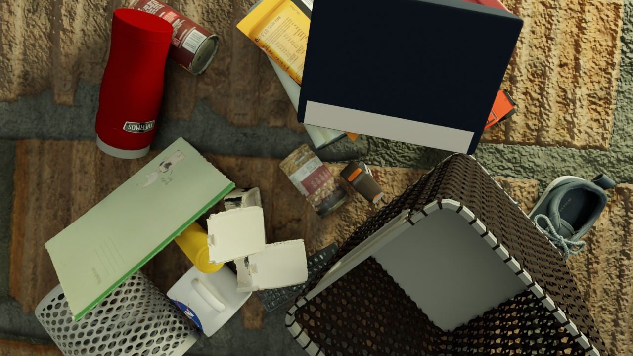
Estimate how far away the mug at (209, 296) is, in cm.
67.4
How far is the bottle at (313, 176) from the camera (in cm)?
68.8
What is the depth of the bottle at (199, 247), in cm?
66.5
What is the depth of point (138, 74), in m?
0.615
